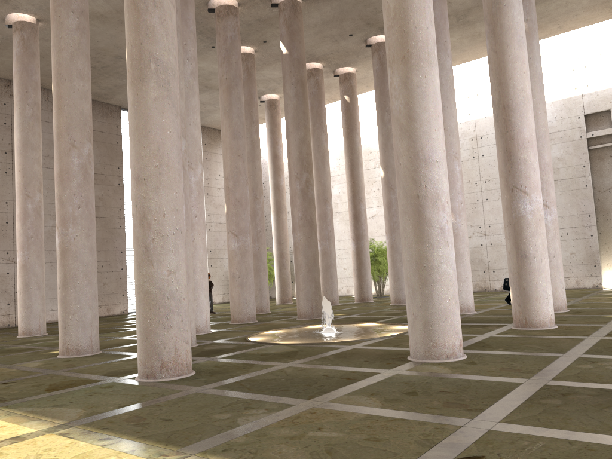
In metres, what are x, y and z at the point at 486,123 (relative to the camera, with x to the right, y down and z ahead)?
(8.52, -5.02, 25.07)

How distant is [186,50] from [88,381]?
974cm

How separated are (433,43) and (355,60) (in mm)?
15401

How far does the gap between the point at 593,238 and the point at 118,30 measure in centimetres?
2043

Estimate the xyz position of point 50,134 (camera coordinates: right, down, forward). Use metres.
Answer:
(-11.54, -4.28, 23.94)

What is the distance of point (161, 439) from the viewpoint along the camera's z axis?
15.7 ft

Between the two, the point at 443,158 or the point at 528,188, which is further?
the point at 528,188

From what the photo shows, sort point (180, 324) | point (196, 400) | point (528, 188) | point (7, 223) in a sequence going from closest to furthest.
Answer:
point (196, 400) < point (180, 324) < point (528, 188) < point (7, 223)

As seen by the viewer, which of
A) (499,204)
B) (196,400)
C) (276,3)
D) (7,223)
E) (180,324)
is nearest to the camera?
(196,400)

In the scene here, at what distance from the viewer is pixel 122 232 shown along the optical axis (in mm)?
26336

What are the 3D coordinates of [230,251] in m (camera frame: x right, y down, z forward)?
(-2.36, 0.70, 16.66)

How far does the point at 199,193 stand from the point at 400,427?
35.0ft

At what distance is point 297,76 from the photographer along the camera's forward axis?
668 inches

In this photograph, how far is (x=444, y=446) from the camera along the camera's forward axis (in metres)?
4.12

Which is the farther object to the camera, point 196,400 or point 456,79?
point 456,79

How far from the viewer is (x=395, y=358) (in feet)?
27.3

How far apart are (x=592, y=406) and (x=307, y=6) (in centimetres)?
1636

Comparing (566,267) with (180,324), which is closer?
(180,324)

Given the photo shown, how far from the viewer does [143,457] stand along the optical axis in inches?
171

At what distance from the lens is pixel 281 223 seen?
2625cm

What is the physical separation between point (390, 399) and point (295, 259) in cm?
1108

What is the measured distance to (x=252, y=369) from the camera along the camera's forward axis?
812 cm

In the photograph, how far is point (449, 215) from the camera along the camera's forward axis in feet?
26.5
